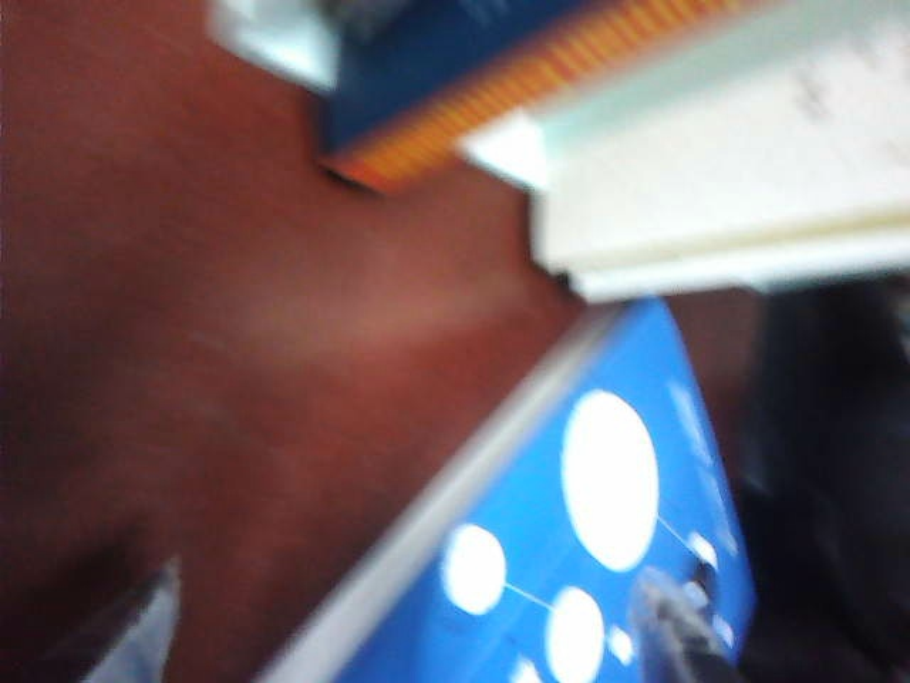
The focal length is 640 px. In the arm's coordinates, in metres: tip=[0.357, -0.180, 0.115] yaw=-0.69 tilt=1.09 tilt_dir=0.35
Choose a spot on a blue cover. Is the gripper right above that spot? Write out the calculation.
Blue cover: pixel (450, 629)
Where the gripper would land: (194, 590)
Error right in the image: about 0.060 m
Error up in the image: about -0.008 m
Image right, in the arm's axes = (cos(yaw), sin(yaw)) = (cos(-0.69), sin(-0.69)) = (0.771, -0.637)
Image up, in the arm's axes = (-sin(yaw), cos(yaw)) = (0.637, 0.771)
Move = error right * image right + error up * image up = 0.060 * (0.771, -0.637) + (-0.008) * (0.637, 0.771) = (0.041, -0.044) m
Target = tip + move = (0.357, -0.180) + (0.041, -0.044) = (0.398, -0.224) m
Distance to move = sqrt(0.041^2 + (-0.044)^2) = 0.060 m
Lined up (within 0.02 m)? 0.060 >= 0.02, so no
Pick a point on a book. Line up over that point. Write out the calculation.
Book: pixel (589, 487)
Where the gripper would land: (194, 590)
Error right in the image: about 0.125 m
Error up in the image: about 0.036 m
Image right, in the arm's axes = (cos(yaw), sin(yaw)) = (cos(-0.69), sin(-0.69)) = (0.771, -0.637)
Image up, in the arm's axes = (-sin(yaw), cos(yaw)) = (0.637, 0.771)
Move = error right * image right + error up * image up = 0.125 * (0.771, -0.637) + 0.036 * (0.637, 0.771) = (0.119, -0.052) m
Target = tip + move = (0.357, -0.180) + (0.119, -0.052) = (0.476, -0.232) m
Distance to move = sqrt(0.119^2 + (-0.052)^2) = 0.130 m
Lined up before moving (within 0.02 m)? 0.130 >= 0.02, so no
